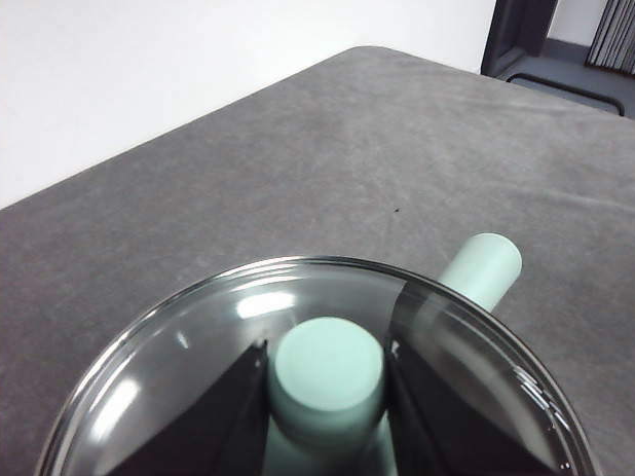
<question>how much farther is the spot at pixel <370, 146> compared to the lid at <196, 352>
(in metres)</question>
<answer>about 0.376 m</answer>
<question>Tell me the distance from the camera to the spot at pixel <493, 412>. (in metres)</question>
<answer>about 0.157 m</answer>
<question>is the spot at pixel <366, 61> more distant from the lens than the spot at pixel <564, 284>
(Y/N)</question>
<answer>Y</answer>
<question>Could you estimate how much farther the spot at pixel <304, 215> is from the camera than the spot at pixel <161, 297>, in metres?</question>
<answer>about 0.081 m</answer>
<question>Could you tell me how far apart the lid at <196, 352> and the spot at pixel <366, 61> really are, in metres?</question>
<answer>about 0.666 m</answer>
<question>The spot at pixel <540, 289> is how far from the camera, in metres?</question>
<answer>about 0.383 m</answer>
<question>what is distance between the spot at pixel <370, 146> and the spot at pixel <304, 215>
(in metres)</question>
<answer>about 0.150 m</answer>
